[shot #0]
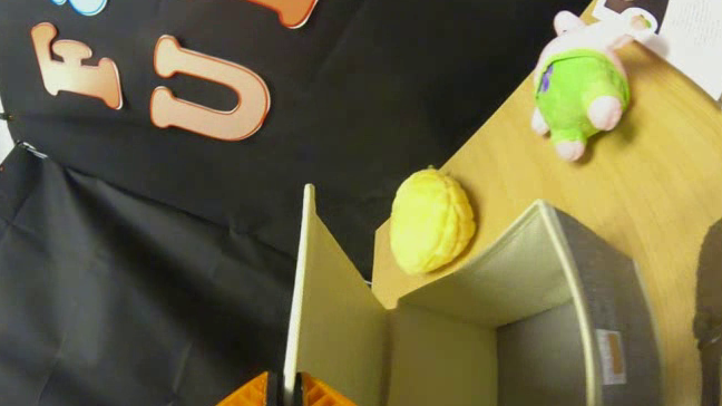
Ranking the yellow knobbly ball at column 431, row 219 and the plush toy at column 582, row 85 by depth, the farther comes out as the yellow knobbly ball.
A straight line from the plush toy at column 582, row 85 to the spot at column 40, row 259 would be 1311 millimetres long.
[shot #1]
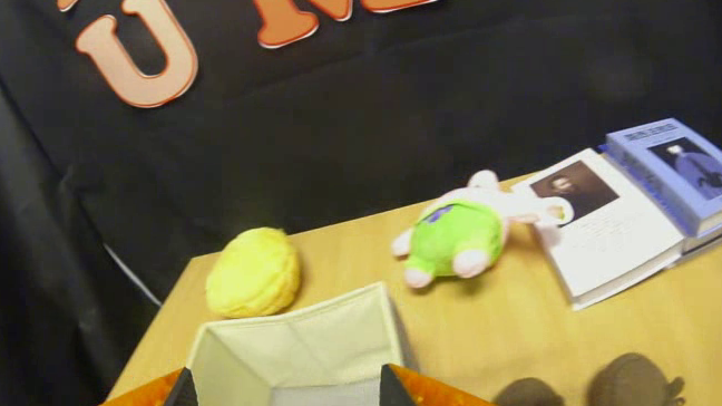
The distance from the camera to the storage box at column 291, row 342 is 313 millimetres.
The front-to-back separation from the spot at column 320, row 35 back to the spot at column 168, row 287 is 389 millimetres.
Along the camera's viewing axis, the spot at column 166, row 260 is 937 millimetres out.
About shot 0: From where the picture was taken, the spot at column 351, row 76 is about 697 millimetres away.
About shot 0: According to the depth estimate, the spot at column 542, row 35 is 558 millimetres from the camera.
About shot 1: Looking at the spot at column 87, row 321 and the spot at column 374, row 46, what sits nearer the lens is the spot at column 374, row 46.
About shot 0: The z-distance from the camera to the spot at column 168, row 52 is 665 millimetres.
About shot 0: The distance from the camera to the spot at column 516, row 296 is 323 millimetres.
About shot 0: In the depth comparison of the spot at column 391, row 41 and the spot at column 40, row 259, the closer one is the spot at column 391, row 41.
